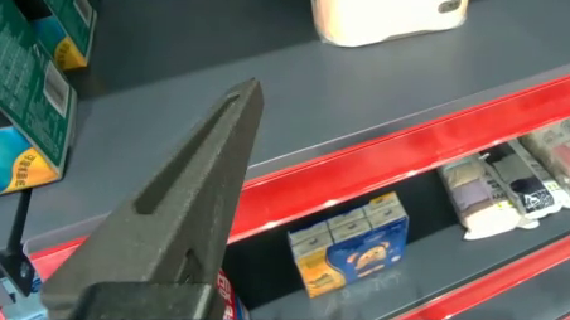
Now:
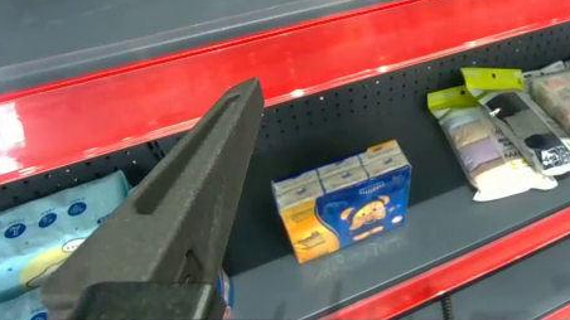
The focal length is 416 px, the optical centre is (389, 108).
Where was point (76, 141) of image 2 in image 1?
hidden
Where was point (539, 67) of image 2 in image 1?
hidden
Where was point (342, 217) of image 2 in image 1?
[348, 260]
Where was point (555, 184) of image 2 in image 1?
[537, 224]
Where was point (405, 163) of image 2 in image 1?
[403, 214]
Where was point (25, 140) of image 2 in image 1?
hidden
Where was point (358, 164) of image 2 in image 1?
[362, 215]
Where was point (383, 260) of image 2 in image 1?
[384, 294]
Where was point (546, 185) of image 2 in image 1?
[530, 225]
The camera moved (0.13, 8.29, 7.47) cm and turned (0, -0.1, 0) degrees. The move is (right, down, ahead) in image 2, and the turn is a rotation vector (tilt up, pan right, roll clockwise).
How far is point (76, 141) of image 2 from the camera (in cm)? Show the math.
In image 1: hidden, so can't triangulate
Depth by eye: about 21.4 cm
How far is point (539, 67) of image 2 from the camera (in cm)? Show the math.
In image 1: hidden, so can't triangulate
Depth by eye: about 83.5 cm
